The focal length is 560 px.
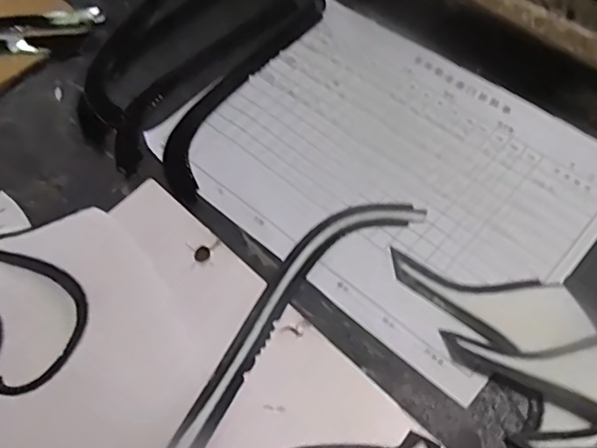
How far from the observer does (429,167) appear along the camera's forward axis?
0.39 meters

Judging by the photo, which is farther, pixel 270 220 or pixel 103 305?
pixel 270 220

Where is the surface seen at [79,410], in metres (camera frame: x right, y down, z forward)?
(-0.125, 0.106, 0.311)

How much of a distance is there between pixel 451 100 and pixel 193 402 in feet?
0.92

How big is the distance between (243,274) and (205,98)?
157 millimetres

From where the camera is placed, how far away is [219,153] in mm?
407

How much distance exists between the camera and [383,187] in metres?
0.38

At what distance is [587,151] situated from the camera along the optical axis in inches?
15.16

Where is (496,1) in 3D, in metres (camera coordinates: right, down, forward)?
(0.141, -0.158, 0.405)

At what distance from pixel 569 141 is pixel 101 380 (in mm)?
346

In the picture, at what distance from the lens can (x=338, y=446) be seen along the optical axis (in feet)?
0.97

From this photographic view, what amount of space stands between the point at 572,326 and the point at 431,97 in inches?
7.65

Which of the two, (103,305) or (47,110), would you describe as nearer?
(103,305)

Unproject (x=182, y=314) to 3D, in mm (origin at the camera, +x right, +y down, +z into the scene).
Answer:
(-71, 56, 340)

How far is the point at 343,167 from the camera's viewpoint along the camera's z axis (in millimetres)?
392

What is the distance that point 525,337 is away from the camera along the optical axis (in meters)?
0.32

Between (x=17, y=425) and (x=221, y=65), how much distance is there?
296 millimetres

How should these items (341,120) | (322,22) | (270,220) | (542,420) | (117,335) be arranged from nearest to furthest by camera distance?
1. (542,420)
2. (117,335)
3. (270,220)
4. (341,120)
5. (322,22)

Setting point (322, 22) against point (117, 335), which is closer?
point (117, 335)

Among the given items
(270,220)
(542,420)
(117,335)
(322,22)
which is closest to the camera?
(542,420)

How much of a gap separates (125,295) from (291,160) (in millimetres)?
148

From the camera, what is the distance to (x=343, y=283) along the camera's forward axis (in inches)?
13.66

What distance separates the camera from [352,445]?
296 mm
